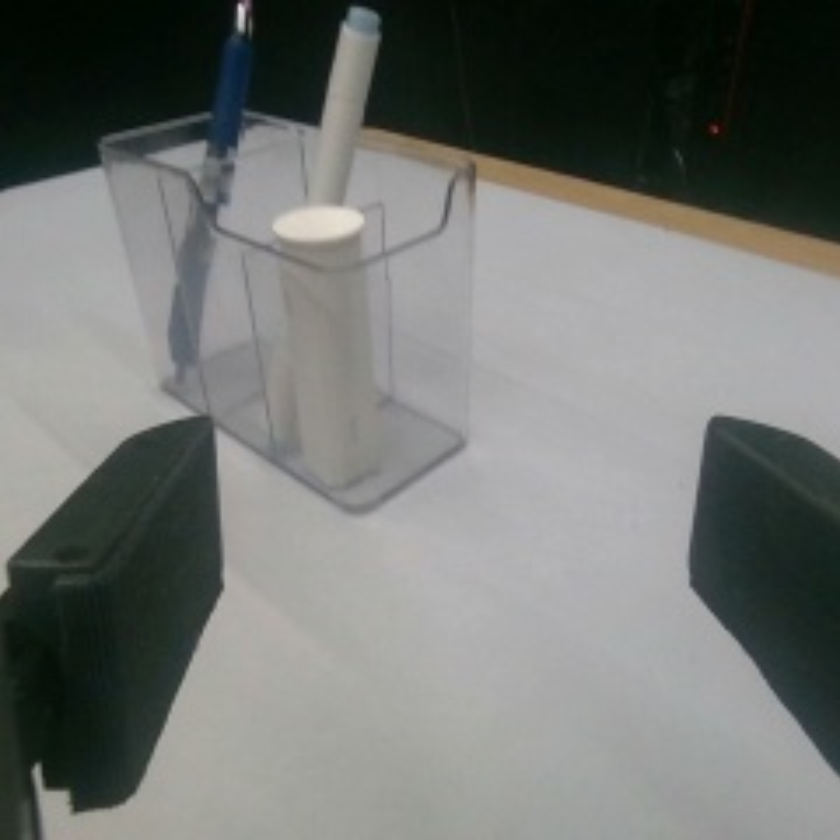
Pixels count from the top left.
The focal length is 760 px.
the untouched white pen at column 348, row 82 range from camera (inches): 9.6
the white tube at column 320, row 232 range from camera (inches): 8.4
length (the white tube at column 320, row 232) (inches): 3.4
